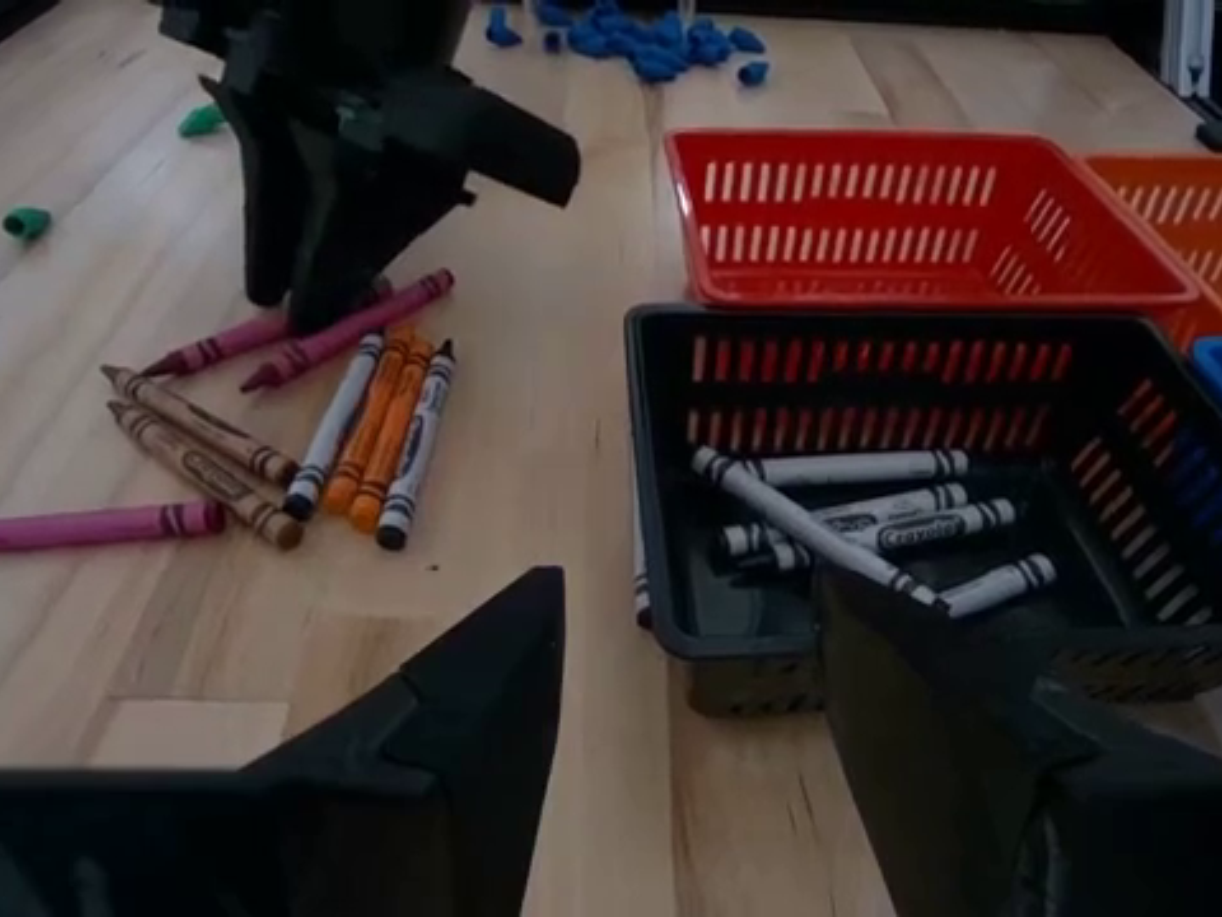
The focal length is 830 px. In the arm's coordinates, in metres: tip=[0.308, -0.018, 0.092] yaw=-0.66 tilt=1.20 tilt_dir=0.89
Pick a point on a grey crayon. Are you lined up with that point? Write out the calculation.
Grey crayon: pixel (304, 495)
Spot straight below the gripper: (657, 903)
Offset right in the picture ≈ -0.101 m
Offset up in the picture ≈ 0.103 m
Picture right, in the arm's axes = (cos(yaw), sin(yaw)) = (cos(-0.66), sin(-0.66)) = (0.790, -0.613)
Picture up, in the arm's axes = (-sin(yaw), cos(yaw)) = (0.613, 0.790)
Move = offset right · picture right + offset up · picture up = -0.101 · (0.790, -0.613) + 0.103 · (0.613, 0.790) = (-0.017, 0.143) m
New position = tip + move = (0.308, -0.018) + (-0.017, 0.143) = (0.291, 0.125) m
Distance to move = √((-0.017)² + 0.143²) = 0.144 m
Lined up (within 0.02 m)? 0.144 ≥ 0.02, so no
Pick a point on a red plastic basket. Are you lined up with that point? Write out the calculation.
Red plastic basket: pixel (836, 217)
Spot straight below the gripper: (657, 903)
Offset right in the picture ≈ 0.074 m
Offset up in the picture ≈ 0.244 m
Picture right, in the arm's axes = (cos(yaw), sin(yaw)) = (cos(-0.66), sin(-0.66)) = (0.790, -0.613)
Picture up, in the arm's axes = (-sin(yaw), cos(yaw)) = (0.613, 0.790)
Move = offset right · picture right + offset up · picture up = 0.074 · (0.790, -0.613) + 0.244 · (0.613, 0.790) = (0.208, 0.147) m
New position = tip + move = (0.308, -0.018) + (0.208, 0.147) = (0.516, 0.129) m
Distance to move = √(0.208² + 0.147²) = 0.255 m
Lined up (within 0.02 m)? 0.255 ≥ 0.02, so no
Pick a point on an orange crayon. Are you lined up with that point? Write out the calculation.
Orange crayon: pixel (395, 429)
Spot straight below the gripper: (657, 903)
Offset right in the picture ≈ -0.081 m
Offset up in the picture ≈ 0.134 m
Picture right, in the arm's axes = (cos(yaw), sin(yaw)) = (cos(-0.66), sin(-0.66)) = (0.790, -0.613)
Picture up, in the arm's axes = (-sin(yaw), cos(yaw)) = (0.613, 0.790)
Move = offset right · picture right + offset up · picture up = -0.081 · (0.790, -0.613) + 0.134 · (0.613, 0.790) = (0.018, 0.156) m
New position = tip + move = (0.308, -0.018) + (0.018, 0.156) = (0.326, 0.138) m
Distance to move = √(0.018² + 0.156²) = 0.157 m
Lined up (within 0.02 m)? 0.157 ≥ 0.02, so no
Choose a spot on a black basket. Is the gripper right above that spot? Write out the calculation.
Black basket: pixel (1202, 584)
Spot straight below the gripper: (657, 903)
Offset right in the picture ≈ 0.141 m
Offset up in the picture ≈ 0.069 m
Picture right, in the arm's axes = (cos(yaw), sin(yaw)) = (cos(-0.66), sin(-0.66)) = (0.790, -0.613)
Picture up, in the arm's axes = (-sin(yaw), cos(yaw)) = (0.613, 0.790)
Move = offset right · picture right + offset up · picture up = 0.141 · (0.790, -0.613) + 0.069 · (0.613, 0.790) = (0.154, -0.032) m
New position = tip + move = (0.308, -0.018) + (0.154, -0.032) = (0.462, -0.050) m
Distance to move = √(0.154² + (-0.032)²) = 0.157 m
Lined up (within 0.02 m)? 0.157 ≥ 0.02, so no
